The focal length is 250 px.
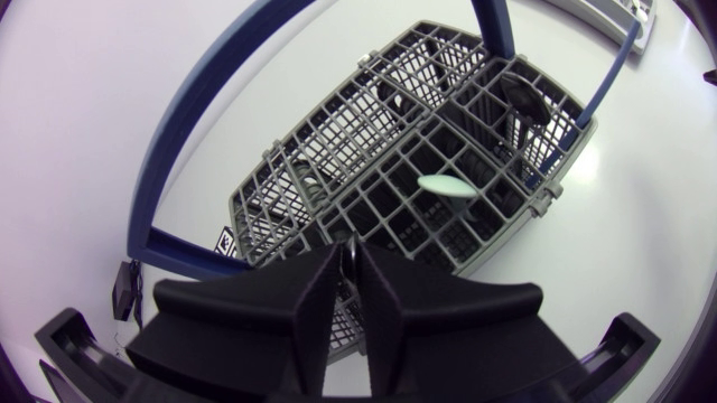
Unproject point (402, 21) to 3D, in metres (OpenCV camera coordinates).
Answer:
(0.092, -0.269, 0.356)

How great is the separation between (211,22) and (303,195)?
1.664ft

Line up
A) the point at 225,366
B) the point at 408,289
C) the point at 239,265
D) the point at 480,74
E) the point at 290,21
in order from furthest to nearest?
the point at 290,21 > the point at 239,265 > the point at 480,74 > the point at 408,289 > the point at 225,366

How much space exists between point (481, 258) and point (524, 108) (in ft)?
0.237

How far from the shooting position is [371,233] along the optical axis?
0.121 m

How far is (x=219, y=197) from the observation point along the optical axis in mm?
422

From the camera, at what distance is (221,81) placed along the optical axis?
6.2cm

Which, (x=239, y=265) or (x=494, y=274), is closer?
(x=239, y=265)

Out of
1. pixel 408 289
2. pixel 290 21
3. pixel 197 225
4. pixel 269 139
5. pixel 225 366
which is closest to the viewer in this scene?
pixel 225 366

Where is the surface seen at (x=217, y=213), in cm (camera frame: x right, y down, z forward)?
(-23.0, 5.4, 40.7)

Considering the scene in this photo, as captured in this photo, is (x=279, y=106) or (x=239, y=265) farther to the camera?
(x=279, y=106)

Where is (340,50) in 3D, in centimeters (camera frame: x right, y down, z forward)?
(-1.4, -23.0, 40.2)

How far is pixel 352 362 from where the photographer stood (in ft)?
0.682

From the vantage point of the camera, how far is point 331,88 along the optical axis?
1.219ft

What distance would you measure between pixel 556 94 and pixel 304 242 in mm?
166

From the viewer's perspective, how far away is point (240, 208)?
7.13 inches

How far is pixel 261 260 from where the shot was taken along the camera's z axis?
14.9cm

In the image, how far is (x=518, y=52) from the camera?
235mm

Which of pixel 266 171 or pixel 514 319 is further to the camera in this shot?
pixel 266 171

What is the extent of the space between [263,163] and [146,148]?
0.538 meters

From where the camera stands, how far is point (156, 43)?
1.174ft

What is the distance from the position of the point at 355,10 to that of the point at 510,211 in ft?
1.674

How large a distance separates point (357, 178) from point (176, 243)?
4.03 inches
